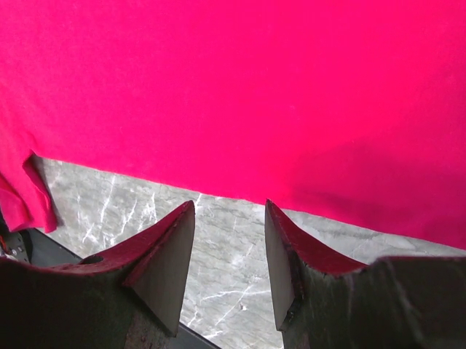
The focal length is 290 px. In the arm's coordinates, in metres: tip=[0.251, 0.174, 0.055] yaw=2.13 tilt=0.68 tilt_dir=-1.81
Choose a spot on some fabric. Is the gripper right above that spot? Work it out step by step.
Fabric: at (322, 108)
Spot straight below the gripper: (263, 179)
Offset right in the picture ≈ 0.032 m
Offset up in the picture ≈ 0.048 m
Picture right, in the arm's axes = (cos(yaw), sin(yaw)) = (cos(2.13), sin(2.13)) = (-0.531, 0.848)
Picture up, in the arm's axes = (-sin(yaw), cos(yaw)) = (-0.848, -0.531)
Move = offset right × picture right + offset up × picture up = 0.032 × (-0.531, 0.848) + 0.048 × (-0.848, -0.531) = (-0.058, 0.002) m
Target = tip + move = (0.251, 0.174) + (-0.058, 0.002) = (0.193, 0.176) m
Distance to move = √((-0.058)² + 0.002²) = 0.058 m
Lined up (within 0.02 m)? 0.058 ≥ 0.02, so no
